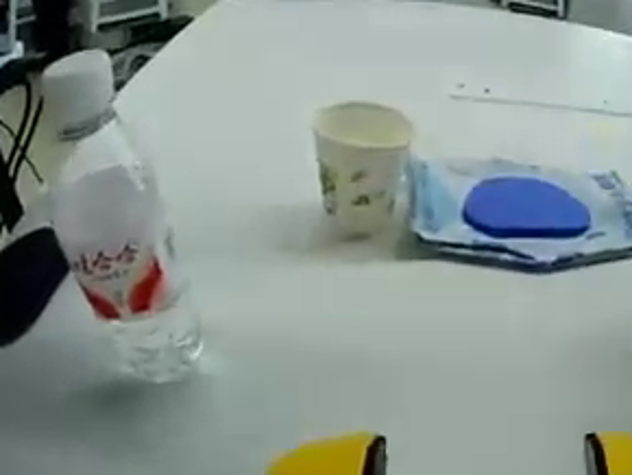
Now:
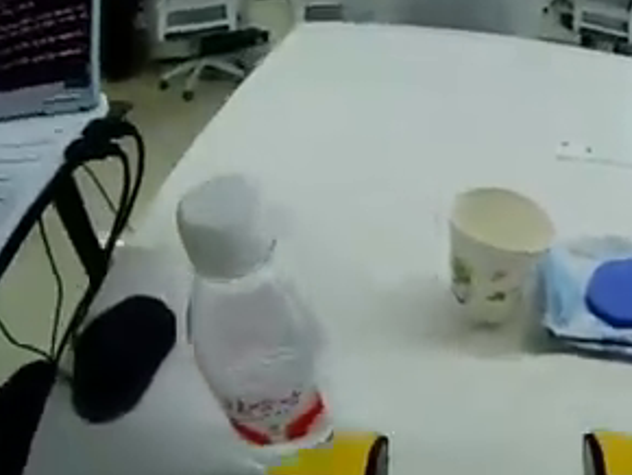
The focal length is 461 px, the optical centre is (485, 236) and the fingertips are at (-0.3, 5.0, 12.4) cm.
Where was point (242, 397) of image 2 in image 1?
[84, 251]
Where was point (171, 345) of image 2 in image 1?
[65, 272]
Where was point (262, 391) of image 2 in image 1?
[97, 240]
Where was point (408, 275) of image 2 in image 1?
[287, 197]
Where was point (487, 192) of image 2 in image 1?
[355, 106]
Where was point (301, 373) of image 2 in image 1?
[137, 229]
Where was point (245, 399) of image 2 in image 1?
[86, 254]
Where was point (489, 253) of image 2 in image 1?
[347, 153]
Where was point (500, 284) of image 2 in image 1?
[362, 186]
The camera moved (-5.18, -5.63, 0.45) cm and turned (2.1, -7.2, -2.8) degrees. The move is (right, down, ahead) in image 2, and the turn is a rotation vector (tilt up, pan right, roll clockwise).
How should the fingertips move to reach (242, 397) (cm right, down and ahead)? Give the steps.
In image 1: (84, 251)
Lens distortion: too large to triangulate
Estimated depth ~ 14.7 cm
Right of the camera ~ -9.0 cm
Down from the camera ~ 6.0 cm
From the fingertips = (right, down, depth) - fingertips = (-9.0, 6.0, 14.7) - (-0.3, 5.0, 12.4) = (-8.7, 1.0, 2.3) cm
Is that point where the fingertips would close? no
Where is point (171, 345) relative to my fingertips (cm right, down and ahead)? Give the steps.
In image 1: (65, 272)
Lens distortion: too large to triangulate
Estimated depth ~ 25.9 cm
Right of the camera ~ -21.9 cm
Down from the camera ~ 7.6 cm
From the fingertips = (right, down, depth) - fingertips = (-21.9, 7.6, 25.9) - (-0.3, 5.0, 12.4) = (-21.6, 2.6, 13.5) cm
Is that point where the fingertips would close? no
